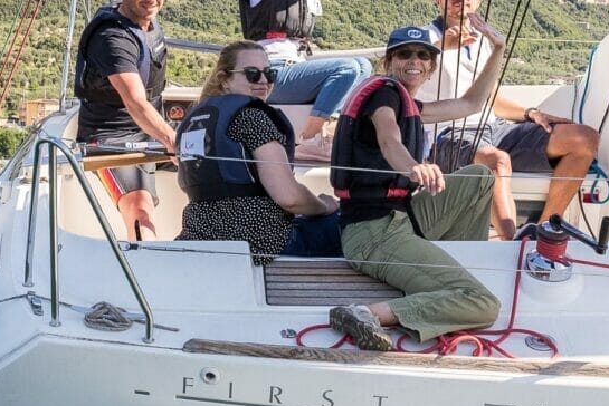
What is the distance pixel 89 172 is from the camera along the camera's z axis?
4.87m

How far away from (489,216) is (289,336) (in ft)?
3.76

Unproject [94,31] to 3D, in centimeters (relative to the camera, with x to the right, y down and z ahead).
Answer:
(-80, -65, 457)

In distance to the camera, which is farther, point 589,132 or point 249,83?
point 589,132

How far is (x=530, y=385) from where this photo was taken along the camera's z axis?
10.8 ft

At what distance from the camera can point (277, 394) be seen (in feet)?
11.2

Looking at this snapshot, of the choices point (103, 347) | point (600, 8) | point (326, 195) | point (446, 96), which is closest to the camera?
point (103, 347)

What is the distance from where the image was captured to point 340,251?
4224 mm

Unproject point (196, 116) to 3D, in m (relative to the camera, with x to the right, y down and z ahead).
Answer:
(-0.35, -0.29, 3.94)

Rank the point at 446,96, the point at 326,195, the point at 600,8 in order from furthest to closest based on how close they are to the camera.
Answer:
the point at 600,8, the point at 446,96, the point at 326,195

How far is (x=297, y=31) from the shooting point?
238 inches

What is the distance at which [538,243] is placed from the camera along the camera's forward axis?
380cm

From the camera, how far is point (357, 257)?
3894mm

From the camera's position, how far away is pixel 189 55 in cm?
5027

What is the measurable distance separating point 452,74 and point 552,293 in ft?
5.17

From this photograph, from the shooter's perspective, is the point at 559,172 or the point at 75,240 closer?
the point at 75,240

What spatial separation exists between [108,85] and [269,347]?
168 centimetres

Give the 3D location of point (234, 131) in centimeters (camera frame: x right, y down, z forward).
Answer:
(-23, -23, 385)

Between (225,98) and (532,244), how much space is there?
1.12m

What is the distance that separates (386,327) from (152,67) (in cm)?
179

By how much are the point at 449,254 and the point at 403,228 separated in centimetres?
17

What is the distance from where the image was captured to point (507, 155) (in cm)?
489

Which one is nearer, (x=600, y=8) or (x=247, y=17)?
(x=247, y=17)
